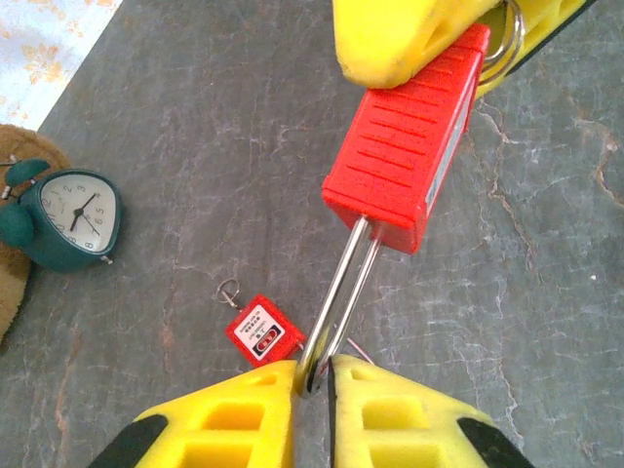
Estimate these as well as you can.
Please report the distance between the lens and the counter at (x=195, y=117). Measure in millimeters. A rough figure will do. About 415mm from the camera.
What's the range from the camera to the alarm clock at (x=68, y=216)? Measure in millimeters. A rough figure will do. Somewhere near 335mm.
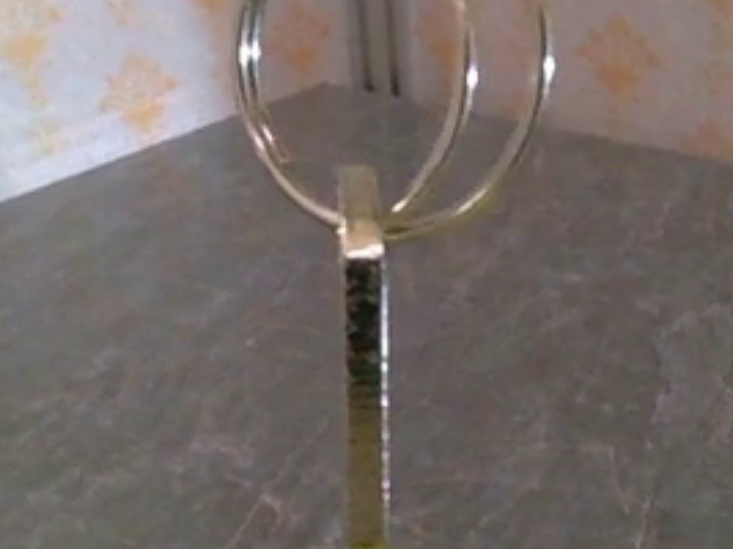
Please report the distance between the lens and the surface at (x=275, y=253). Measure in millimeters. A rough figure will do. About 542mm from the camera.
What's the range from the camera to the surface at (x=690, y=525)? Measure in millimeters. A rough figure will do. Somewhere near 336mm.
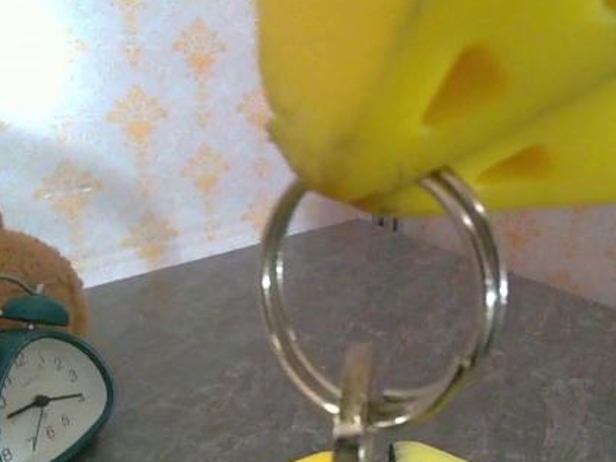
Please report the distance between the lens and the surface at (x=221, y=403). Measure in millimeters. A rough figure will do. About 403mm from the camera.
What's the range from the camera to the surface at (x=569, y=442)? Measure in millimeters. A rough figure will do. Somewhere near 360mm.
